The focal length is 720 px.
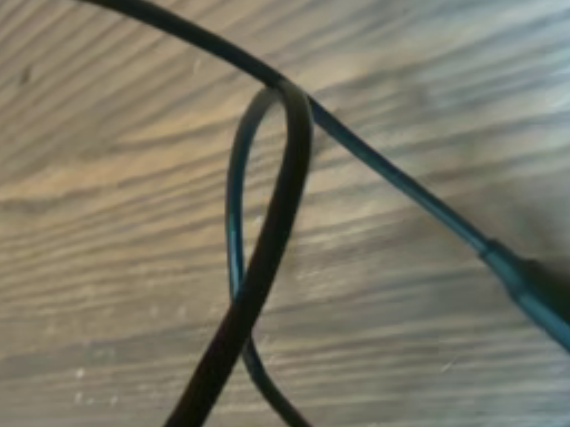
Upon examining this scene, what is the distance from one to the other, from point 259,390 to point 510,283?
3.84 inches

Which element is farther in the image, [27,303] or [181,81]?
[27,303]

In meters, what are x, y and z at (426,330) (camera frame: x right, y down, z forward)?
(0.043, 0.036, 0.220)

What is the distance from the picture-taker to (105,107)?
0.268m

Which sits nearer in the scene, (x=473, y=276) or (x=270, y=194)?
(x=473, y=276)

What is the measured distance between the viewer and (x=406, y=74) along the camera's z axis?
0.695 ft

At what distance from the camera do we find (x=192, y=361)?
266mm

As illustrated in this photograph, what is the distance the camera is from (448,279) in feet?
0.704

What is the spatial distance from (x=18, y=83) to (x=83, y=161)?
0.045m

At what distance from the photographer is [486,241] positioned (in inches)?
8.17

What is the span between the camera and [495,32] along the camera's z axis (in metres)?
0.198

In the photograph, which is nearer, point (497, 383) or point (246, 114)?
point (497, 383)

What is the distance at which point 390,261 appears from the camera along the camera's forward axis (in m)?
0.223

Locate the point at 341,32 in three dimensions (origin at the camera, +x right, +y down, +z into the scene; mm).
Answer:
(17, -54, 219)

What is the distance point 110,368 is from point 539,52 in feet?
0.644

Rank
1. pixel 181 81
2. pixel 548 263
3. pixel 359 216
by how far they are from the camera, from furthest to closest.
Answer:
1. pixel 181 81
2. pixel 359 216
3. pixel 548 263

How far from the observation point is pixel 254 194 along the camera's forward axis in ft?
0.794

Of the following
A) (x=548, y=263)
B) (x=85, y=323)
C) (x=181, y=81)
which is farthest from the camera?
(x=85, y=323)

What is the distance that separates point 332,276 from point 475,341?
0.158 ft

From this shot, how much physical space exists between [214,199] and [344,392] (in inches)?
3.09

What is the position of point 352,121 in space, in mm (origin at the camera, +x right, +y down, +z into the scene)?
(20, -28, 221)

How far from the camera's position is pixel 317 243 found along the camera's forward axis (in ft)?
0.767
